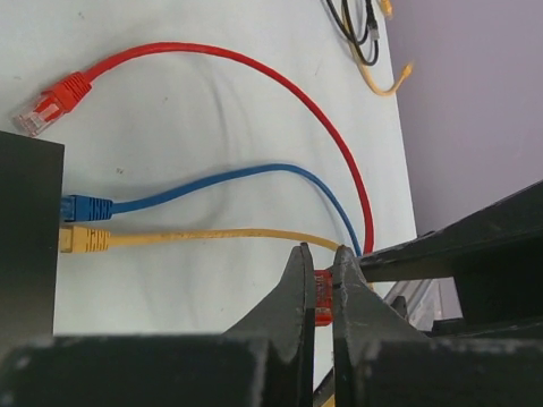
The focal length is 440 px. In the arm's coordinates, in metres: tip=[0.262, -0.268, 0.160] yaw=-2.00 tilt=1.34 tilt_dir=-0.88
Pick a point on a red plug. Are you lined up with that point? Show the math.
Red plug: pixel (58, 100)
Where the gripper would land if it went straight down: (57, 269)
Error right in the image ≈ -0.014 m
Error up in the image ≈ 0.083 m
Image right, in the arm's axes = (cos(yaw), sin(yaw)) = (cos(-2.00), sin(-2.00)) = (-0.416, -0.909)
Image up, in the arm's axes = (-sin(yaw), cos(yaw)) = (0.909, -0.416)
Move = error right × image right + error up × image up = -0.014 × (-0.416, -0.909) + 0.083 × (0.909, -0.416) = (0.081, -0.022) m
Goal = tip + move = (0.262, -0.268) + (0.081, -0.022) = (0.343, -0.290) m
Distance to move = √(0.081² + (-0.022)²) = 0.084 m
Lined up (within 0.02 m)? 0.084 ≥ 0.02, so no
